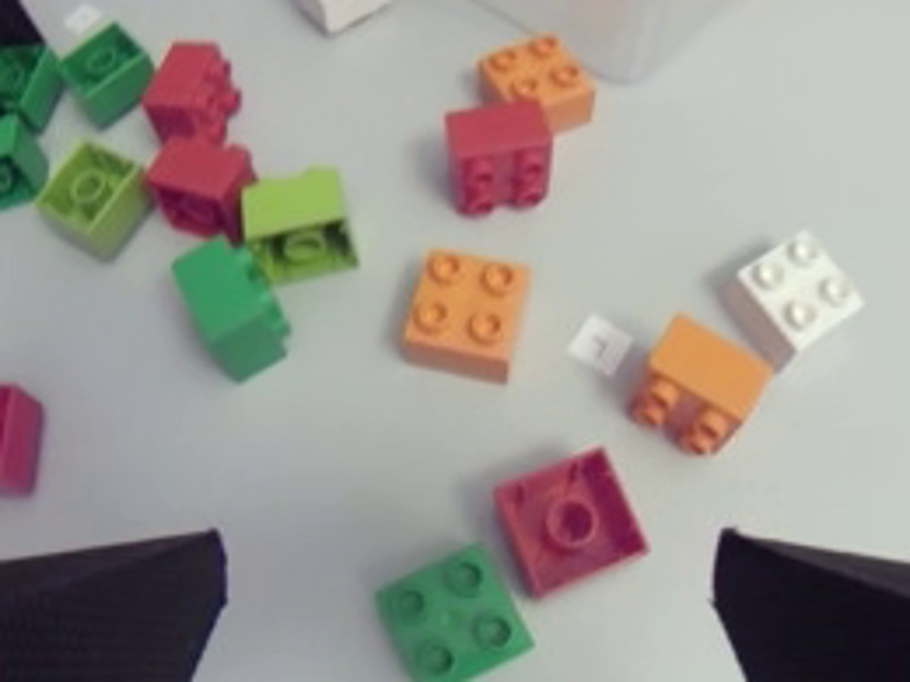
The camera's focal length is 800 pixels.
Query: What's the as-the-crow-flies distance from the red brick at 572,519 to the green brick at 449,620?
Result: ~4cm
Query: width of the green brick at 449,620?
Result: ~3cm
